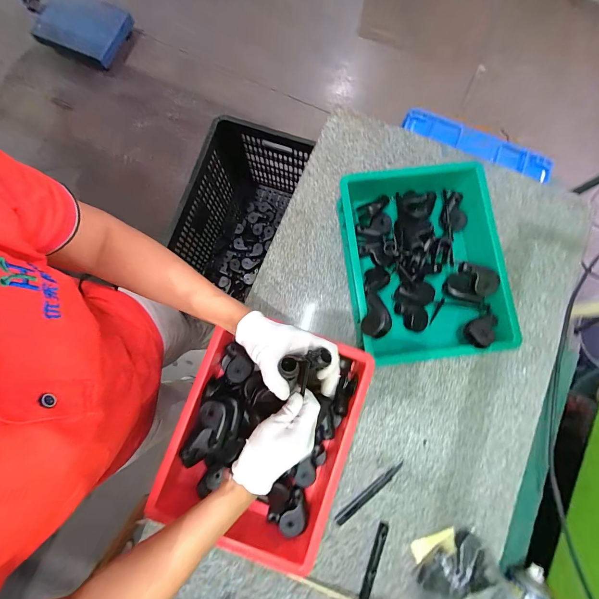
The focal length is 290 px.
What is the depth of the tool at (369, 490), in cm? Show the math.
Opposite edges: (335, 523), (403, 461)
Actual span parallel to the image plane ≈ 16.4 cm
Span in pixels = √((403 − 335)² + (523 − 461)²) = 92 px
Depth = focal length × actual span ÷ span in pixels = 290 × 16.4 ÷ 92 = 51.7 cm
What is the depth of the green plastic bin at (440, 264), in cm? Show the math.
Opposite edges: (409, 167), (438, 359)
Actual span parallel to the image plane ≈ 35.3 cm
Span in pixels = √((438 − 409)² + (359 − 167)²) = 194 px
Depth = focal length × actual span ÷ span in pixels = 290 × 35.3 ÷ 194 = 52.8 cm
